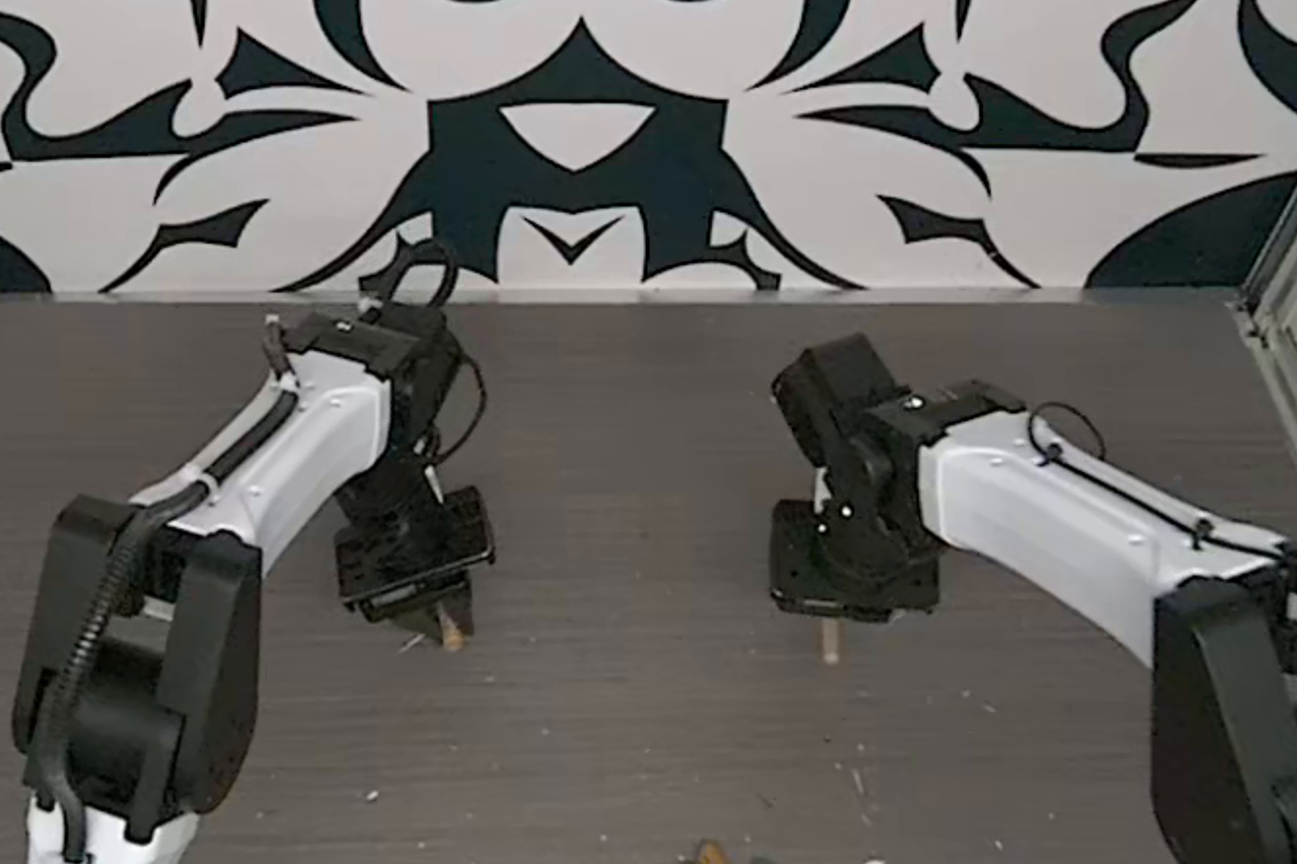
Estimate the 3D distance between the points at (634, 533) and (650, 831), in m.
0.224
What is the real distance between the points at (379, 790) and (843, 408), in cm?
38.7
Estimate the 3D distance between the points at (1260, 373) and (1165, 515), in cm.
70.6
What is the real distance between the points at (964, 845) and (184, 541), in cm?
56.2
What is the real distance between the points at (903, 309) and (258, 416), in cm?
68.9
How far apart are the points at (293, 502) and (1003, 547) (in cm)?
33.7
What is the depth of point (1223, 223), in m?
1.222
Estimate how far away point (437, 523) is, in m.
0.926
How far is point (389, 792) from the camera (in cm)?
95.1
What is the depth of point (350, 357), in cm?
79.7
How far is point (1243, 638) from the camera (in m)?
0.547
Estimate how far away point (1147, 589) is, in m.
0.599
